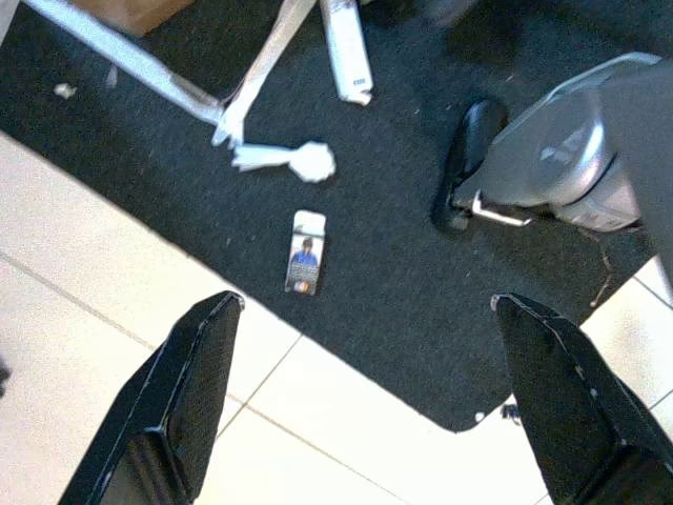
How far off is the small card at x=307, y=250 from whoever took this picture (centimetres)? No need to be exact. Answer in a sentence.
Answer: The distance between the lens and the small card at x=307, y=250 is 65 cm.
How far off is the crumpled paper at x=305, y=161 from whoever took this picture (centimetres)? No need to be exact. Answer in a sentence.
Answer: The distance between the lens and the crumpled paper at x=305, y=161 is 60 cm.
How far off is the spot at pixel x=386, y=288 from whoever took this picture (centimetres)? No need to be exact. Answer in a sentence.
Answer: The distance between the lens and the spot at pixel x=386, y=288 is 69 cm.
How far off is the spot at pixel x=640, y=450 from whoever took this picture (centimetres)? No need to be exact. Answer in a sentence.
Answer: The distance between the lens and the spot at pixel x=640, y=450 is 6 cm.
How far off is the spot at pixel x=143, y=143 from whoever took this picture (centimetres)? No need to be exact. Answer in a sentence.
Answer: The distance between the lens and the spot at pixel x=143, y=143 is 61 cm.
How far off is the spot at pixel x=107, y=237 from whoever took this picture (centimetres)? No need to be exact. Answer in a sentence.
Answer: The distance between the lens and the spot at pixel x=107, y=237 is 66 cm.
